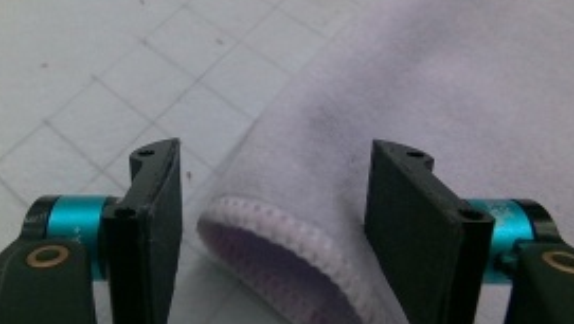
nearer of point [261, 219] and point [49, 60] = point [261, 219]
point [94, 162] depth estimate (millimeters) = 120
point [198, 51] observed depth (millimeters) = 140
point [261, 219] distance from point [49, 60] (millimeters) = 94
